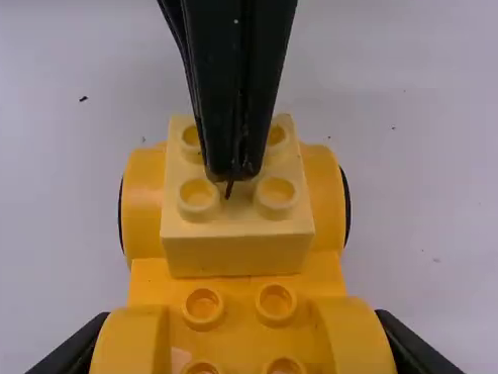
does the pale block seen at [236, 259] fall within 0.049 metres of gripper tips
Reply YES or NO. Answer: YES.
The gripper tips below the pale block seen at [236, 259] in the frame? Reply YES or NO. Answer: YES.
